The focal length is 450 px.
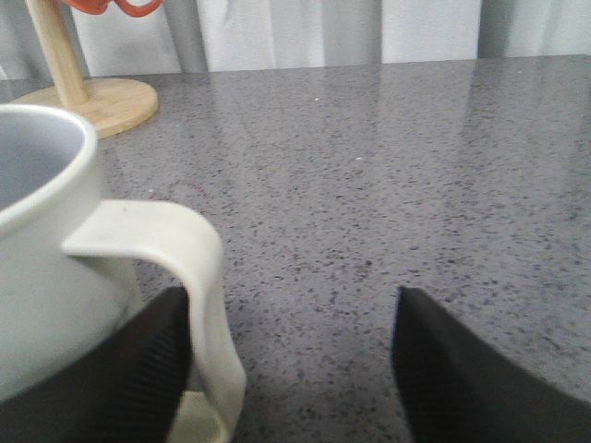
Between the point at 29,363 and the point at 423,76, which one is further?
the point at 423,76

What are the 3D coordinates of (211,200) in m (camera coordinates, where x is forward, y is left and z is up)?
(0.264, 0.047, 0.006)

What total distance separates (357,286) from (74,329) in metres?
0.123

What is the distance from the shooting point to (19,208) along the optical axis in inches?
3.22

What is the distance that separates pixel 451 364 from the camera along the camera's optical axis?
8.3 centimetres

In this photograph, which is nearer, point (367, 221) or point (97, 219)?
point (97, 219)

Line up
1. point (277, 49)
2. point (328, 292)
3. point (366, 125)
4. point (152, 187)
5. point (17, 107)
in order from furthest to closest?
point (277, 49), point (366, 125), point (152, 187), point (328, 292), point (17, 107)

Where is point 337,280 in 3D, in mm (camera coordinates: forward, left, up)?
(201, -20, -31)

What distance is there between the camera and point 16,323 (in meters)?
0.087

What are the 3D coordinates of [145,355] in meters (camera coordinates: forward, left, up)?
(0.084, 0.027, -0.026)

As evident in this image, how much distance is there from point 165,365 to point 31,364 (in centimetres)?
2.6

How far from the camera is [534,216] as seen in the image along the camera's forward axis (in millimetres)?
231

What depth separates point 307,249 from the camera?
0.220m

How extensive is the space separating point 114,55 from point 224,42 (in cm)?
12.5

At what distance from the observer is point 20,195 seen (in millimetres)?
143

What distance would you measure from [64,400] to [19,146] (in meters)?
0.095

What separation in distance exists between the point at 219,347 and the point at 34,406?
0.177 feet

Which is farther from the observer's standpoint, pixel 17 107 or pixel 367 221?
pixel 367 221

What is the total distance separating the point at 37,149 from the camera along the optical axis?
0.438 ft

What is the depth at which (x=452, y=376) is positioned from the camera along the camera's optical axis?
8.2 centimetres

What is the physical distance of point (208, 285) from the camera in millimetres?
98

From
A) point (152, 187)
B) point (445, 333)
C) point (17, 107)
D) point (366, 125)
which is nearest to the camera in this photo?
point (445, 333)

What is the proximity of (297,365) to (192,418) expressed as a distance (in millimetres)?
44
